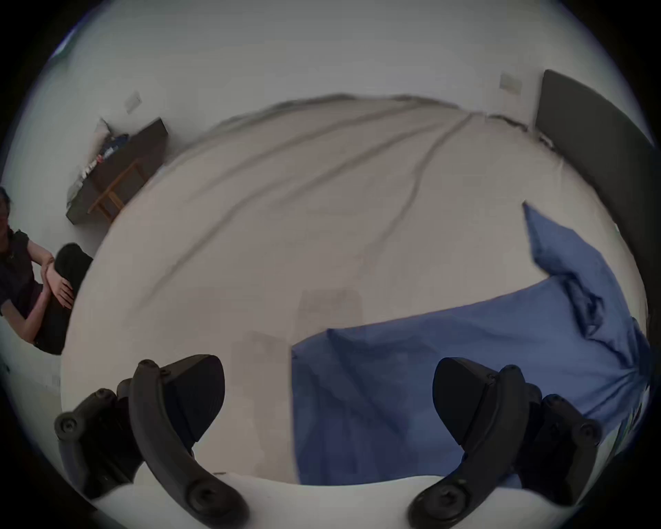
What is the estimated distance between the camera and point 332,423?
0.106 meters

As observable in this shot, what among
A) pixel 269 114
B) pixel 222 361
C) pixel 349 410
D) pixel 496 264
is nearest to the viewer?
pixel 349 410

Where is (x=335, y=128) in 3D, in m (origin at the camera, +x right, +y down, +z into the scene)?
(0.012, -0.332, 0.400)

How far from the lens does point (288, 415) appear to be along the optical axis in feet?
0.369

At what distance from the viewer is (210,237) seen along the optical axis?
0.743ft

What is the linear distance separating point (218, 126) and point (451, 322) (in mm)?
1196

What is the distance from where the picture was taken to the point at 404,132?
0.360m

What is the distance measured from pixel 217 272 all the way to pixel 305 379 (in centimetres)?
14.5

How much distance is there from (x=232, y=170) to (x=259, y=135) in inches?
8.25

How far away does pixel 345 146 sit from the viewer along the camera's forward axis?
1.074 feet

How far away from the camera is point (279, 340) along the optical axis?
0.146 m

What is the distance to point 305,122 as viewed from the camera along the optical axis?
0.464 metres

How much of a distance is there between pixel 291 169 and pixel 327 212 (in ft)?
0.447

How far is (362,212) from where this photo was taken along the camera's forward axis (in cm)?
21.7

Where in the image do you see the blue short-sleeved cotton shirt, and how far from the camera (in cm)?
(406, 372), 12.1 cm

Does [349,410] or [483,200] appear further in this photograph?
[483,200]

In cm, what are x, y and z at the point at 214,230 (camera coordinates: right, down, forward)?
(-15.7, -4.7, 23.4)

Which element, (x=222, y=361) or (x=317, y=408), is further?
(x=222, y=361)
